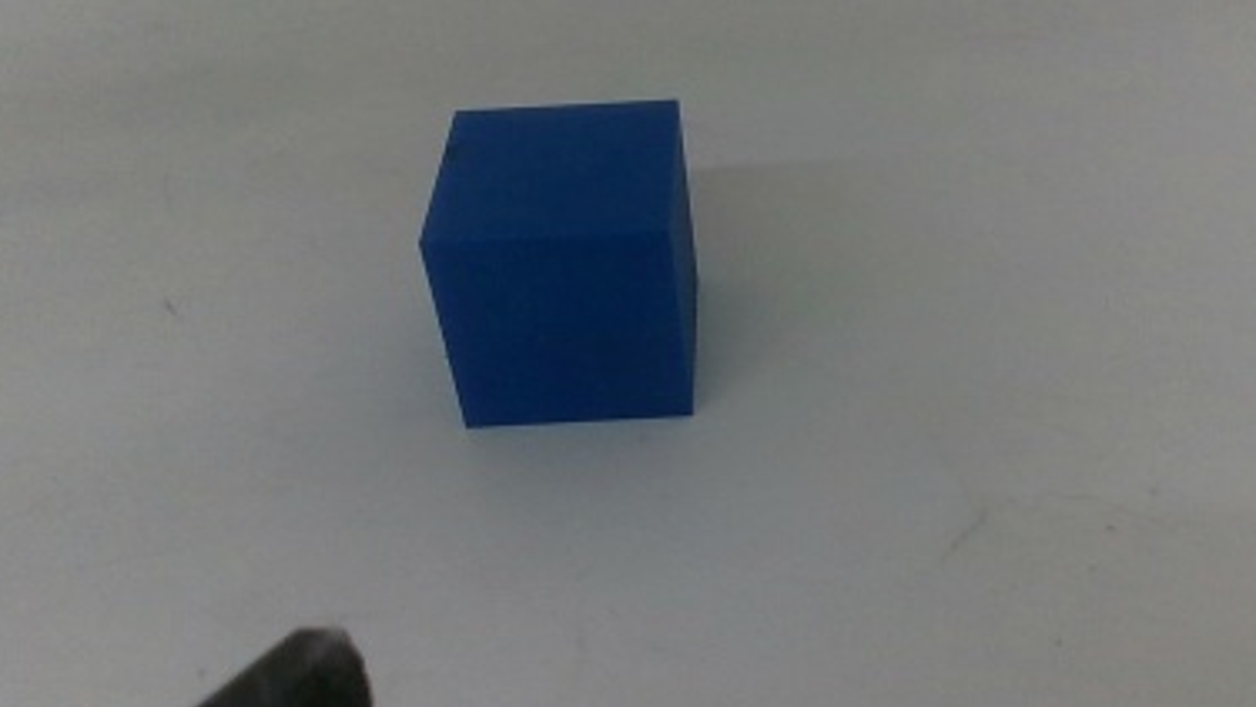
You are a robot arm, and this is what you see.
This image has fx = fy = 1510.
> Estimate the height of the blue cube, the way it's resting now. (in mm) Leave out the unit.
52
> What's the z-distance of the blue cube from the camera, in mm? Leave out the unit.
301
